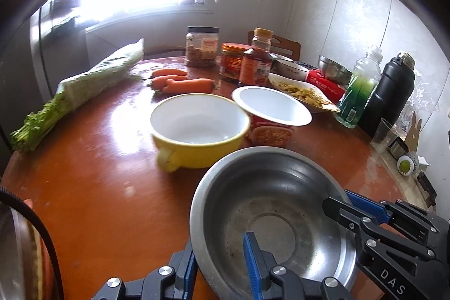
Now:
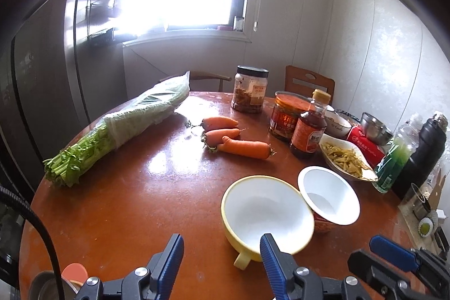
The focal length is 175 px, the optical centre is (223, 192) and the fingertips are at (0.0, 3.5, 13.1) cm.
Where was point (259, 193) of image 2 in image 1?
[193, 111]
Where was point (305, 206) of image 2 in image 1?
[240, 110]
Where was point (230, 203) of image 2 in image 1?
[158, 117]
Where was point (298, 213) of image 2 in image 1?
[234, 119]
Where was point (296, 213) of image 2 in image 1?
[232, 119]
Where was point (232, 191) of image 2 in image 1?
[161, 108]
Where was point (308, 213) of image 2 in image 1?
[244, 116]
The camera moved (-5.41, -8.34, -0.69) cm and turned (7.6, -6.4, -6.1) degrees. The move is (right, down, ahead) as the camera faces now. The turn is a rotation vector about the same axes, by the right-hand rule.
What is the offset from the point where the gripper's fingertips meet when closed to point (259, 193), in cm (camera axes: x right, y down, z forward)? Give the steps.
Match in image 1: (193, 111)
Lens distortion: too large to triangulate
Depth: about 23.2 cm
Right of the camera = (x - centre x) * depth / focal length = (259 - 223) * 23.2 / 175 = 4.8 cm
Down from the camera = (y - centre y) * depth / focal length = (193 - 192) * 23.2 / 175 = 0.1 cm
From the fingertips = (right, down, depth) - fingertips = (4.8, 0.1, 23.2) - (0.0, 3.5, 13.1) = (4.8, -3.4, 10.1) cm
If I closed now, would that point be between the fingertips? no
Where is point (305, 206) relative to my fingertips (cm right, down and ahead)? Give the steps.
Match in image 1: (240, 110)
Lens distortion: too large to triangulate
Depth: about 20.4 cm
Right of the camera: about 10.4 cm
Down from the camera: about 1.8 cm
From the fingertips = (right, down, depth) - fingertips = (10.4, 1.8, 20.4) - (0.0, 3.5, 13.1) = (10.4, -1.7, 7.3) cm
If I closed now, would that point be between the fingertips? no
